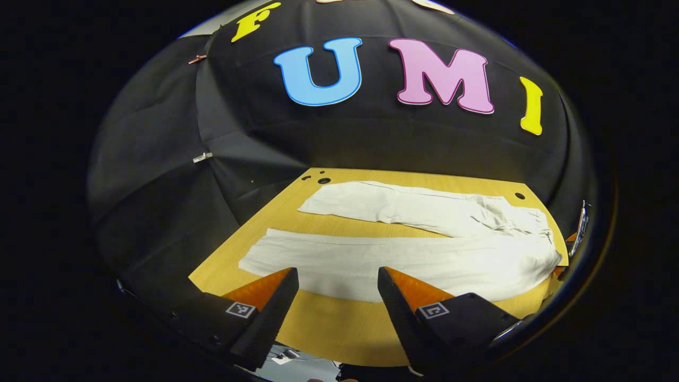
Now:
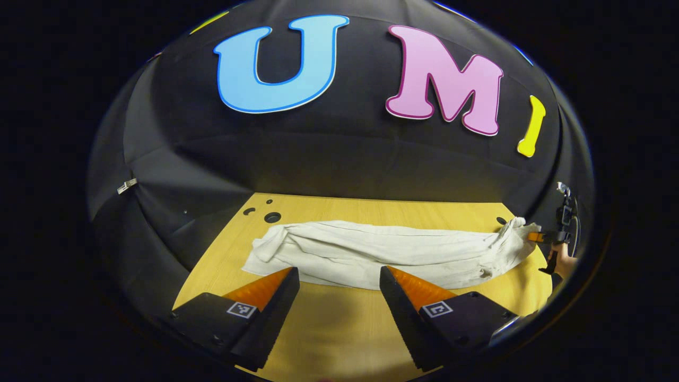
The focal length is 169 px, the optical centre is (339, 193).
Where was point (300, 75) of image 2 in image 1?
[340, 81]
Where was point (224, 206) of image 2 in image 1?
[284, 178]
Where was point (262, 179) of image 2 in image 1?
[317, 155]
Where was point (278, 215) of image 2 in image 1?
[328, 179]
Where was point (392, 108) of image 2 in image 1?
[402, 98]
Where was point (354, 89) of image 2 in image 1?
[375, 88]
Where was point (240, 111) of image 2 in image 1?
[304, 105]
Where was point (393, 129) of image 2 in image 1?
[407, 113]
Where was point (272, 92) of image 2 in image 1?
[324, 92]
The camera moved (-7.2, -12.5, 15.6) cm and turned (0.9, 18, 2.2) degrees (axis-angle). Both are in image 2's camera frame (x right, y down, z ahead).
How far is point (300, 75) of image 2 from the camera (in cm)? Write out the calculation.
Match in image 1: (340, 81)
Lens distortion: too large to triangulate
Depth ≈ 26.3 cm
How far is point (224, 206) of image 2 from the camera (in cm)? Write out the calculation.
Match in image 1: (284, 178)
Lens distortion: too large to triangulate
Depth ≈ 58.6 cm
